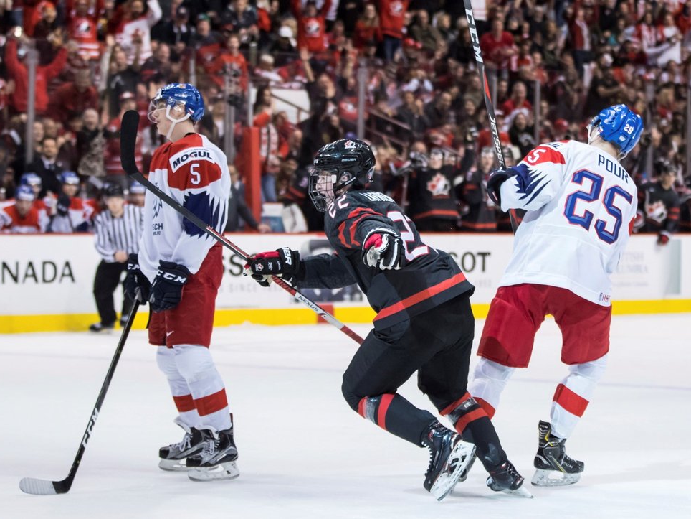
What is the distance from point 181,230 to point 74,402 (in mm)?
3486

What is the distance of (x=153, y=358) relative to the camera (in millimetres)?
15143

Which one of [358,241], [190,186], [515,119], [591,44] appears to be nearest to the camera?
[358,241]

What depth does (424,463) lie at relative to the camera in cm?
842

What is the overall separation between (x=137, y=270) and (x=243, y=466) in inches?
29.8

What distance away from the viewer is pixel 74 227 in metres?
19.2

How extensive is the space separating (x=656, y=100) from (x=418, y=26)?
2.63 m

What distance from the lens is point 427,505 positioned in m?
6.99

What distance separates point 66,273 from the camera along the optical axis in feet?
61.2

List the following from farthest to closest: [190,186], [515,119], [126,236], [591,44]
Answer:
[591,44], [515,119], [126,236], [190,186]

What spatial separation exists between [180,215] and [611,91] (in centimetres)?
1764

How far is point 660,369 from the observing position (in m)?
14.4

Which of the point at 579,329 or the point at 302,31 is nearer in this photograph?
the point at 579,329

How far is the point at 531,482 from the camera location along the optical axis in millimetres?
7702

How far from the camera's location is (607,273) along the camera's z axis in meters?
8.00

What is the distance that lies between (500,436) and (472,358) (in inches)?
223

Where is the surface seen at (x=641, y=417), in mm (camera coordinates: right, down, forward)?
(1283, 682, 10631)

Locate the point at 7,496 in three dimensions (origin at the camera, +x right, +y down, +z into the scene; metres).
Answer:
(-0.99, 0.69, 7.19)

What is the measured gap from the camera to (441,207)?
21.8 m

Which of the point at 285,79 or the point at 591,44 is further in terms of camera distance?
the point at 591,44

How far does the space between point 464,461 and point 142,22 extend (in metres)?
15.6

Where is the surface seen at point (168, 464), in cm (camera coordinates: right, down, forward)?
(-59, 69, 822)

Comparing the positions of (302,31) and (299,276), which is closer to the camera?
(299,276)
